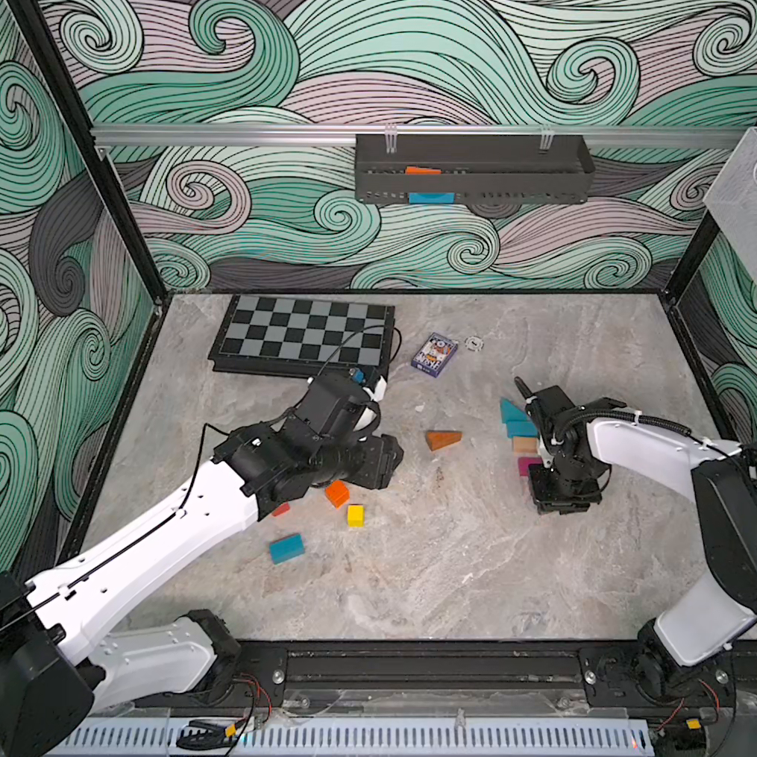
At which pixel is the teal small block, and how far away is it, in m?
(290, 547), 0.871 m
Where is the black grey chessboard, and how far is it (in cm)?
(262, 335), 110.7 cm
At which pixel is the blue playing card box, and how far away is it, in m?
(435, 355), 1.097 m
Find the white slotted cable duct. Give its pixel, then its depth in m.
(166, 737), 0.709 m
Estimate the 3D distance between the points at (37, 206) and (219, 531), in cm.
66.9
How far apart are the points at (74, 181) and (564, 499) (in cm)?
98.2
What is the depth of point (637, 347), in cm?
113.8
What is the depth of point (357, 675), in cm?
76.3
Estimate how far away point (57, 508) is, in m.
0.91
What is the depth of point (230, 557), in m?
0.86
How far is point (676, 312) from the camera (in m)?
1.27
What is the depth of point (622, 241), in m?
1.19
